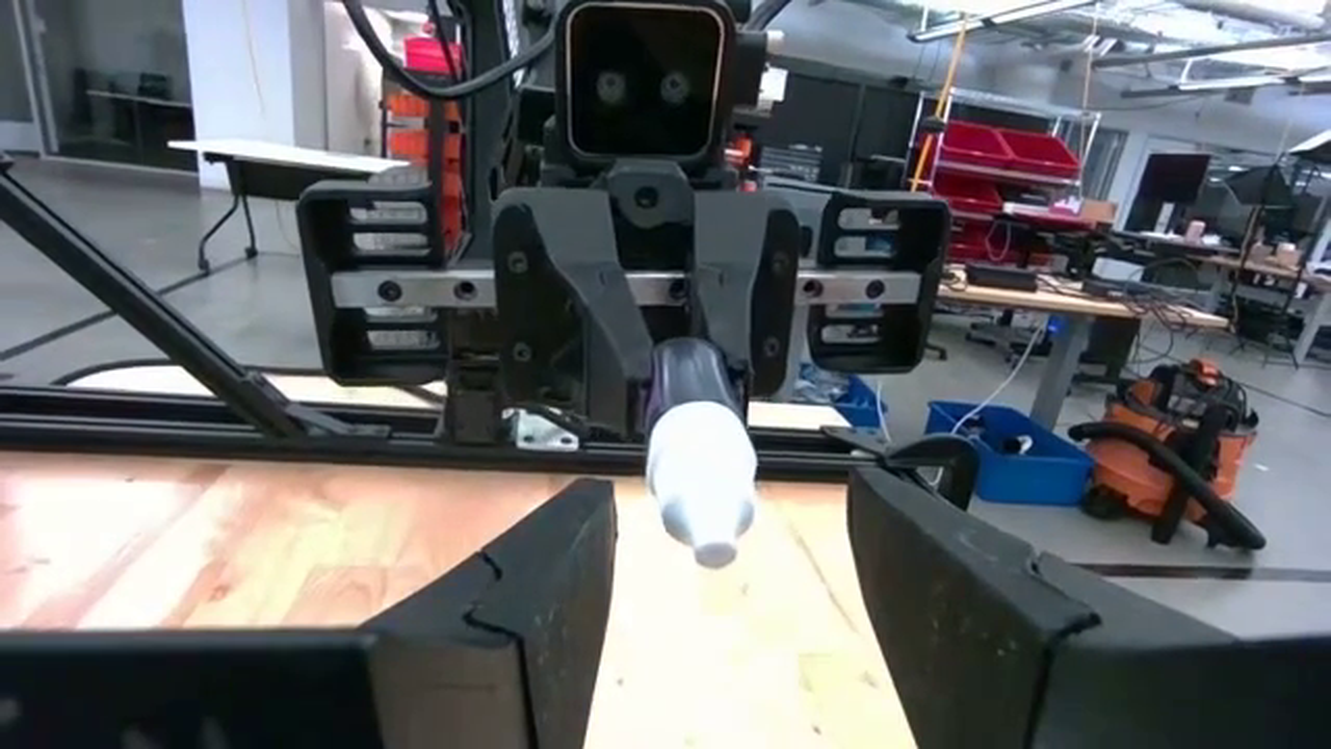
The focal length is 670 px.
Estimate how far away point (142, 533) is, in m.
0.410
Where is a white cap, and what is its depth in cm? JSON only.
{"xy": [699, 448], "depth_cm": 10.1}
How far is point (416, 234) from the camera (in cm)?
19.1
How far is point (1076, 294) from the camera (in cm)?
255.7
